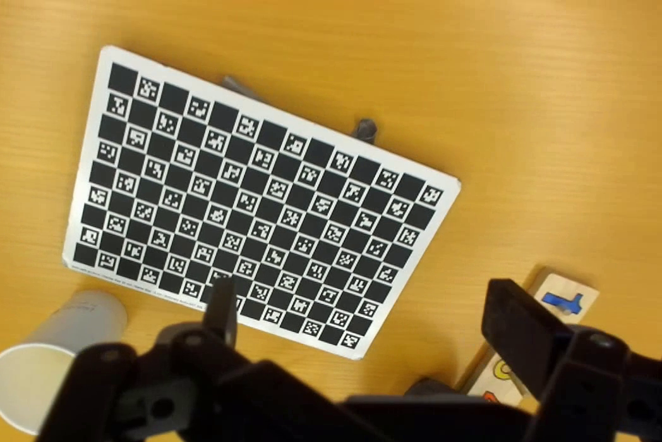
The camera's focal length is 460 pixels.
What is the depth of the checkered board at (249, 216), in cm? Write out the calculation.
Real size ~ 29.8 cm
Edges: (81, 153), (409, 276)
Size in pixels = sqrt((409 - 81)**2 + (276 - 153)**2) = 350 px
Distance from the camera = focal length * real size / size in pixels = 460 * 29.8 / 350 = 39.2 cm
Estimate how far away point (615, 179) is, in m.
0.392
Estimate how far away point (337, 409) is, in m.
0.085
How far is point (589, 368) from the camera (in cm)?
9.7
